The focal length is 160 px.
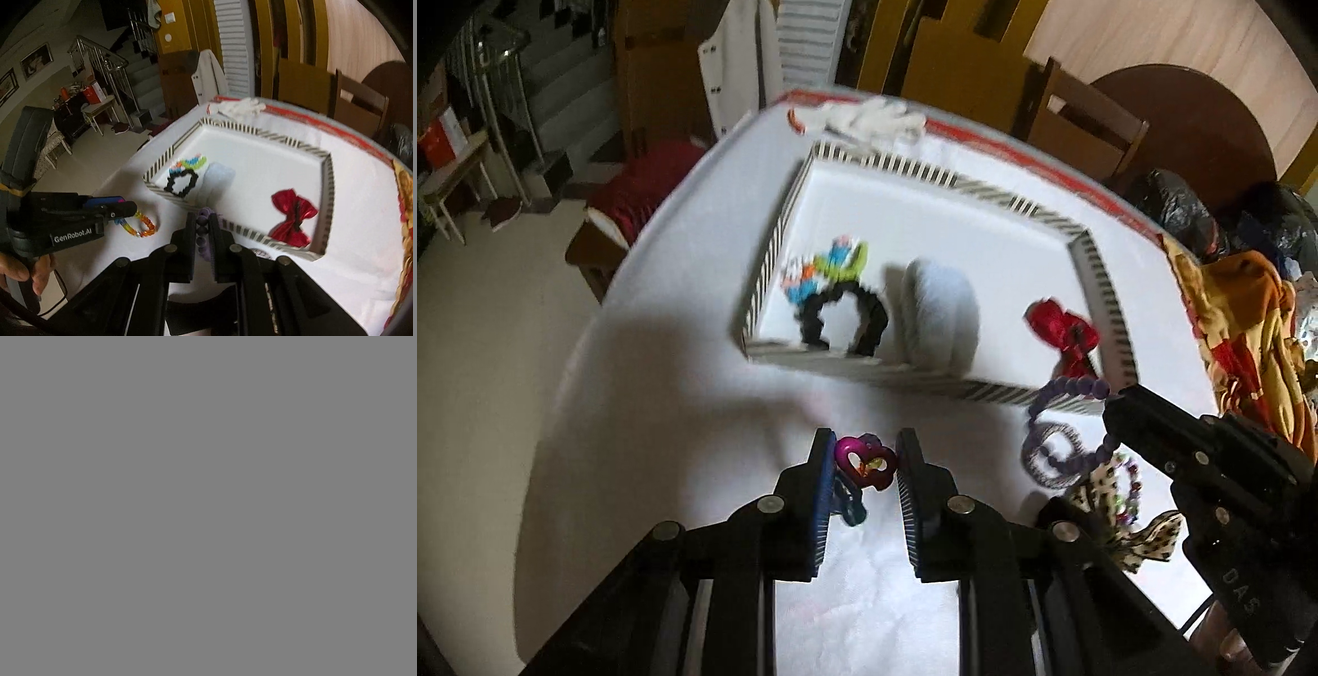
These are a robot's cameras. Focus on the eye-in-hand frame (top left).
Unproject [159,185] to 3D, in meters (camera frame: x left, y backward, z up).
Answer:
(0.081, -0.314, -0.017)

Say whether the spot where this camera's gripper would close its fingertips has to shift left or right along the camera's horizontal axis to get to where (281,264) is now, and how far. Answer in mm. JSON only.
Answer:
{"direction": "right", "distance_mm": 40}

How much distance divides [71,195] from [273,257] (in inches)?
11.16

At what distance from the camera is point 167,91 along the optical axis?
3.362ft

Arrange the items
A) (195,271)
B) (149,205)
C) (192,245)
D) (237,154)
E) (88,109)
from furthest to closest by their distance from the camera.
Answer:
(88,109) > (237,154) > (149,205) > (195,271) > (192,245)

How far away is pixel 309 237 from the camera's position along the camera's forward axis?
7.58 inches

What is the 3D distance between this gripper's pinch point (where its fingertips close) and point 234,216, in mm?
131

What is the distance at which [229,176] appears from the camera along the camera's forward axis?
0.845 ft

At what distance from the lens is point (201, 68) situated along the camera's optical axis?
2.690 ft

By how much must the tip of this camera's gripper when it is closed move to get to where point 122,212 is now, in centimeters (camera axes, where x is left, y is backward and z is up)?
(8.5, -2.5, -0.2)

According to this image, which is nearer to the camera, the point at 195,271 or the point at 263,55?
the point at 195,271

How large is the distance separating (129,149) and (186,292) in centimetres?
187.9

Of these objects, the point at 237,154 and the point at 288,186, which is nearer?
the point at 288,186

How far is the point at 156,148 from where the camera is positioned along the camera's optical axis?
0.399 metres

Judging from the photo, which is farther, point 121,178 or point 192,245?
point 121,178

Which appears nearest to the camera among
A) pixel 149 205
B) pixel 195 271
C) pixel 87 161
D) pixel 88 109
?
pixel 195 271

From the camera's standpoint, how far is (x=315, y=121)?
38.9 cm

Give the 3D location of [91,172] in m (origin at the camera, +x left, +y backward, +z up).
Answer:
(1.336, -1.637, 0.054)

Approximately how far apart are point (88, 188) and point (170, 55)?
1.564 m

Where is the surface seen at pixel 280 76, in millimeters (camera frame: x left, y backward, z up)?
(-483, -708, 595)

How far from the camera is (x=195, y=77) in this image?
889mm

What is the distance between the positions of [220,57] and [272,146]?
91.6 cm

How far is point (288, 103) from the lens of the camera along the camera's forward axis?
0.793 metres

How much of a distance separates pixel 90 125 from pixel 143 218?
3.531 metres

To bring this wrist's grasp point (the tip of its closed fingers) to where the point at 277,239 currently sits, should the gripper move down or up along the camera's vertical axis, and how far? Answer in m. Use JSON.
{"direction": "down", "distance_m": 0.053}

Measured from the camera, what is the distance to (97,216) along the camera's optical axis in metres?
0.104

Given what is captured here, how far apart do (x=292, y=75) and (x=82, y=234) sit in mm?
1052
